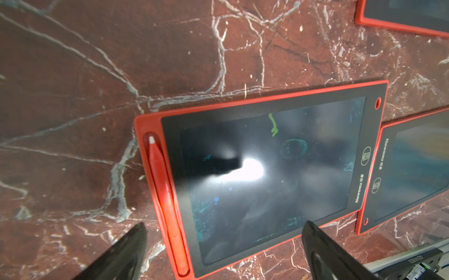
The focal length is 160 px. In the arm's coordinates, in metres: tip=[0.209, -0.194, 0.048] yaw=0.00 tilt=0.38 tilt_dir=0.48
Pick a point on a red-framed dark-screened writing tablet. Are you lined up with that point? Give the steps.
Red-framed dark-screened writing tablet: pixel (267, 164)
Where the gripper would land: (210, 196)
Gap right in the picture ≈ 0.049 m
Gap up in the picture ≈ 0.018 m
Picture right, in the arm's axes = (cos(yaw), sin(yaw)) = (cos(0.00), sin(0.00)) = (1.000, 0.000)
Picture up, in the arm's axes = (-sin(yaw), cos(yaw)) = (0.000, 1.000)
Move = gap right * picture right + gap up * picture up = 0.049 * (1.000, 0.000) + 0.018 * (0.000, 1.000) = (0.049, 0.018) m
New position = tip + move = (0.209, -0.194) + (0.049, 0.018) = (0.258, -0.176) m
Distance to move = sqrt(0.049^2 + 0.018^2) = 0.052 m
Lined up (within 0.02 m)? 0.052 >= 0.02, so no
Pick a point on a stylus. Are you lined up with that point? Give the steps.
Stylus: pixel (155, 156)
Where the gripper would land: (210, 196)
Gap right in the picture ≈ -0.036 m
Gap up in the picture ≈ 0.036 m
Picture right, in the arm's axes = (cos(yaw), sin(yaw)) = (cos(0.00), sin(0.00)) = (1.000, 0.000)
Picture up, in the arm's axes = (-sin(yaw), cos(yaw)) = (0.000, 1.000)
Move = gap right * picture right + gap up * picture up = -0.036 * (1.000, 0.000) + 0.036 * (0.000, 1.000) = (-0.036, 0.036) m
New position = tip + move = (0.209, -0.194) + (-0.036, 0.036) = (0.173, -0.158) m
Distance to move = sqrt((-0.036)^2 + 0.036^2) = 0.051 m
Lined up (within 0.02 m)? 0.051 >= 0.02, so no
